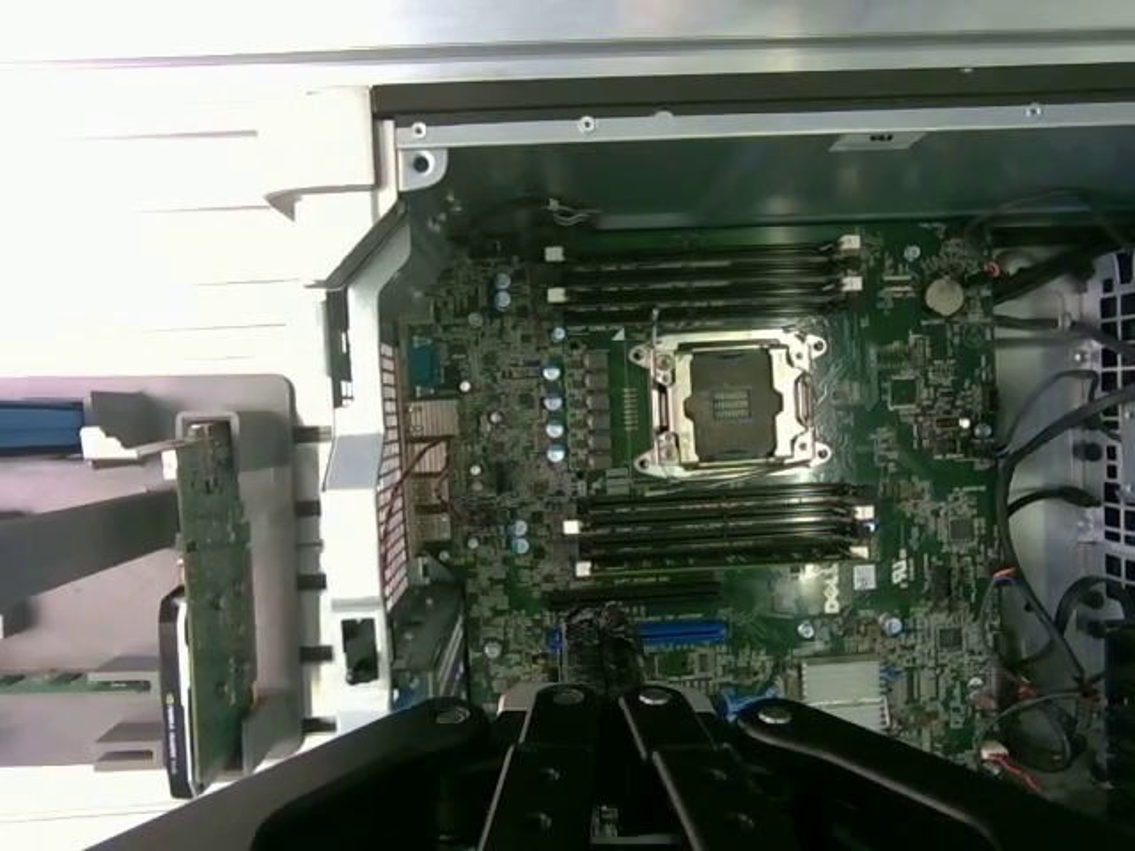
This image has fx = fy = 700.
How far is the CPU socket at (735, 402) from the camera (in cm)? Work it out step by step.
Actual size ≈ 8.3 cm
Endpoints: (651, 406), (813, 400)
Size in the image = √((813 − 651)² + (406 − 400)²) = 162 px
Distance = focal length × actual size / size in the image = 700 × 8.3 / 162 = 35.9 cm
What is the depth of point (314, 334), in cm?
22.1
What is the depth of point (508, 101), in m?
0.205
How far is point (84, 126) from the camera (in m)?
0.366
